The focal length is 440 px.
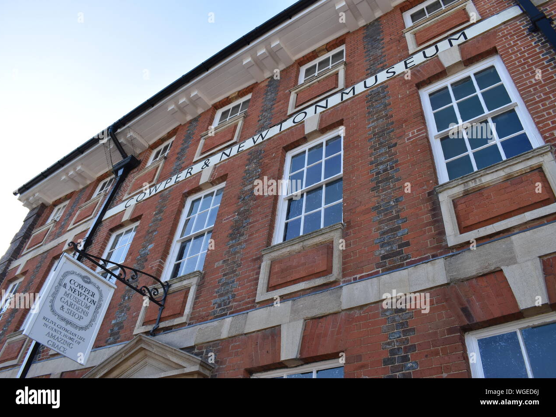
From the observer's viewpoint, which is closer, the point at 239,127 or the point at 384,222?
the point at 384,222

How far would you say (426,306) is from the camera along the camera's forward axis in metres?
4.72

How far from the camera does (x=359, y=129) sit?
7365 millimetres

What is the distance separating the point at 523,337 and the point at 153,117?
11.0 meters

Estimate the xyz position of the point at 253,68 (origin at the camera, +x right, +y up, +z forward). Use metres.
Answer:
(-0.61, 3.52, 11.11)

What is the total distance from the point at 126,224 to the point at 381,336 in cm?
775

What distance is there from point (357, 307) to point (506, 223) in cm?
187

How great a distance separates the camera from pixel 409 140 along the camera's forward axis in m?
6.42

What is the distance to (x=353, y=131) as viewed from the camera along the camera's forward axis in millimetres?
7439

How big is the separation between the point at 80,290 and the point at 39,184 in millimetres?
10022

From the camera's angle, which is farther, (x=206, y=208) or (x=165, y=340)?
(x=206, y=208)

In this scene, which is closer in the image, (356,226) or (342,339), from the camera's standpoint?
(342,339)

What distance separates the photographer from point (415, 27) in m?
8.44

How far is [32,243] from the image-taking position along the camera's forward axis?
14.8 meters

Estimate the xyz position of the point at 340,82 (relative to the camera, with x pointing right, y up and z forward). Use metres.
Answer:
(1.23, 2.49, 8.73)

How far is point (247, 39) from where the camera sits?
1107 cm

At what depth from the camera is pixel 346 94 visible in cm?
826

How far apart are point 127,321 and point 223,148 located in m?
4.19

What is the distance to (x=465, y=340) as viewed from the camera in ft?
14.4

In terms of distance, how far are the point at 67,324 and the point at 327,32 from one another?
818 centimetres

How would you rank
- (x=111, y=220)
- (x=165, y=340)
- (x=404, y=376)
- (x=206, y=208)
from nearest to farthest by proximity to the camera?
1. (x=404, y=376)
2. (x=165, y=340)
3. (x=206, y=208)
4. (x=111, y=220)

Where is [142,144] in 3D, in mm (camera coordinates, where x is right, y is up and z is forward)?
(-3967, 1888, 12947)

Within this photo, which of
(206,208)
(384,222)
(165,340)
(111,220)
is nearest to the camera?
(384,222)
